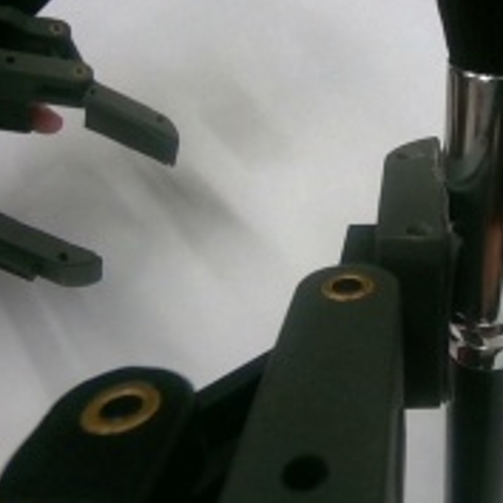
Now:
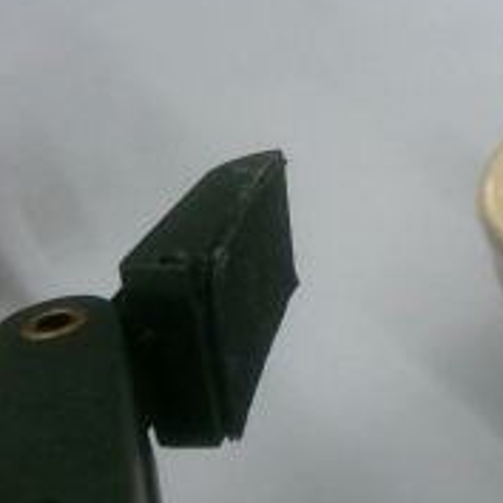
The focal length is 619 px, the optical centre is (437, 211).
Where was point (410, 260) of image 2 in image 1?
out of view
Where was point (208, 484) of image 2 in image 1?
hidden
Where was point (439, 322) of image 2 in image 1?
out of view
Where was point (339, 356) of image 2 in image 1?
out of view
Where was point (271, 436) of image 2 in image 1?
hidden
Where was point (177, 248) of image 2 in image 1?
on the gripper
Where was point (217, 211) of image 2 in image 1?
on the gripper
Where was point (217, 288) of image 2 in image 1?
on the gripper
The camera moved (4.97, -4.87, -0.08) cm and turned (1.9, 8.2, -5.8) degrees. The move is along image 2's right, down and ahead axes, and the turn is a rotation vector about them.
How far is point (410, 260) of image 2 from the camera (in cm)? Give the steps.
Match in image 1: out of view, so can't triangulate
Depth ≈ 25.3 cm
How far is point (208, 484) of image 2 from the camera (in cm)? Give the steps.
Match in image 1: hidden, so can't triangulate
Depth ≈ 22.5 cm
